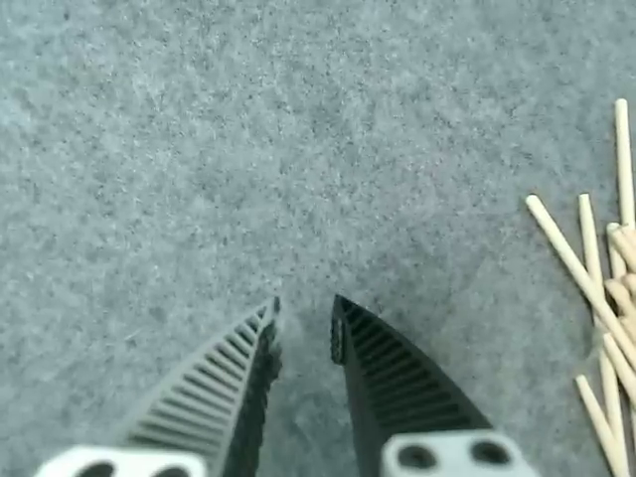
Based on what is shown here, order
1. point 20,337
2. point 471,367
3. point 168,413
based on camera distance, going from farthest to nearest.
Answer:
point 471,367
point 20,337
point 168,413

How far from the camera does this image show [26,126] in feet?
0.505

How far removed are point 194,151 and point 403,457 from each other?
131mm

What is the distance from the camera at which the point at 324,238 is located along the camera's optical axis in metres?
0.176

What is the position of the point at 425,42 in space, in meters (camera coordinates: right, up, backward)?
(0.050, 0.091, -0.207)

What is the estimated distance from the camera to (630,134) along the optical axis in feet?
0.765

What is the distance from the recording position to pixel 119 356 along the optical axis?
0.149m

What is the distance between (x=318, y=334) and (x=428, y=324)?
0.154 ft

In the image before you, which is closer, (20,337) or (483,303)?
(20,337)

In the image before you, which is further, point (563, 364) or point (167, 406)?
point (563, 364)

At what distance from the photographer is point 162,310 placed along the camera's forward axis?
6.11 inches

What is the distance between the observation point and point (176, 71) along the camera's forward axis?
0.565ft

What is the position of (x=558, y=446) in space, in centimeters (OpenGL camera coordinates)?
(10.3, -8.8, -19.0)

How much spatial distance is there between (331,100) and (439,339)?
108 mm

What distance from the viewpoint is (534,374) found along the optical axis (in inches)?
7.59

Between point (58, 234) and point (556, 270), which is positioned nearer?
point (58, 234)

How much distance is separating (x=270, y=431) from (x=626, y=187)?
8.00 inches

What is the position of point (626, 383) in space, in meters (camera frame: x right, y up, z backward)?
(0.139, -0.064, -0.201)

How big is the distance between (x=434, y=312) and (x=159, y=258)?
110mm

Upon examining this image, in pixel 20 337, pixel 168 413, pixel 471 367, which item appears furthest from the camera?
pixel 471 367

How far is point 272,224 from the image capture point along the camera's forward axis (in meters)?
0.171

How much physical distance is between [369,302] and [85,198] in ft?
0.361

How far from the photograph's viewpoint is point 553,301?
0.202 meters
